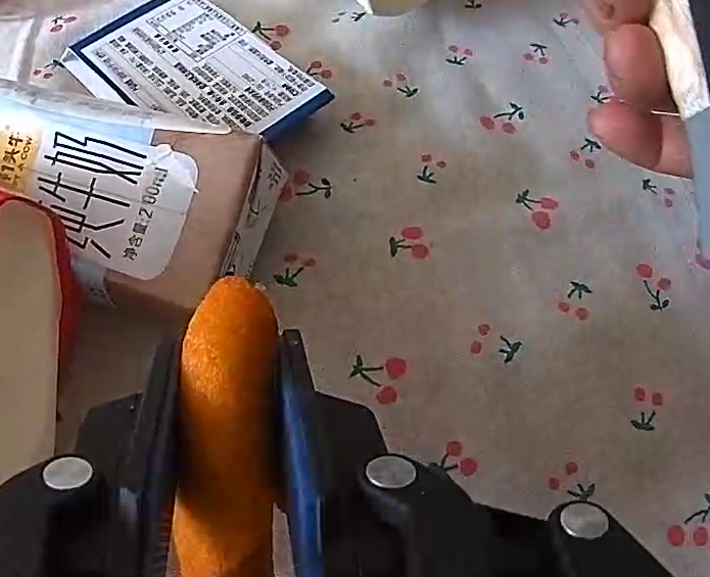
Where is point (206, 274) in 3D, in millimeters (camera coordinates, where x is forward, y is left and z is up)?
(149, 35, 3)

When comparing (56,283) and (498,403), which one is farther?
(498,403)

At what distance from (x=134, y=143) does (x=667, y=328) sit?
167mm

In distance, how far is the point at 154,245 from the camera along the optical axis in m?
0.151

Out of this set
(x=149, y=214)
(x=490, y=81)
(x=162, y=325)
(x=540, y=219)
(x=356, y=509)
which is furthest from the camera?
(x=490, y=81)

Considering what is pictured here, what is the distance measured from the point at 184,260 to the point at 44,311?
3.6 cm

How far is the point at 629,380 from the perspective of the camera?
172mm

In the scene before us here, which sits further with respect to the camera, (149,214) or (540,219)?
(540,219)

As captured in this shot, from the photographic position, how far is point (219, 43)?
0.702 ft

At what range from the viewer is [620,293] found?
18.6 centimetres

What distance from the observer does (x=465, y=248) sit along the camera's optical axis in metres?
0.194

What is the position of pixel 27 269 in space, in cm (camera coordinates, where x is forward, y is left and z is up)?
(12.7, 7.3, 0.3)

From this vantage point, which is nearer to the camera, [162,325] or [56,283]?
[56,283]

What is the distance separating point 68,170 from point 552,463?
0.504ft

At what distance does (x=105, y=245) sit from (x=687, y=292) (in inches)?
6.97

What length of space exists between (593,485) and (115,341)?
0.141 metres

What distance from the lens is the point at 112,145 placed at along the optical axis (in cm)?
15.6

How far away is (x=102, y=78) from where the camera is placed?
0.203 metres

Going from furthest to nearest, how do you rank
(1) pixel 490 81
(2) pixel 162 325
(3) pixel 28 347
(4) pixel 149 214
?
(1) pixel 490 81 > (2) pixel 162 325 > (4) pixel 149 214 > (3) pixel 28 347

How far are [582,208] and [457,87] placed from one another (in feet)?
0.225

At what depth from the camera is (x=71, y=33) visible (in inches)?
9.40

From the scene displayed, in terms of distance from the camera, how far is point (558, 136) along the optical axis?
0.714ft

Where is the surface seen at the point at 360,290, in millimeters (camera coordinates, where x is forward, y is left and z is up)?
(186, -2, -1)
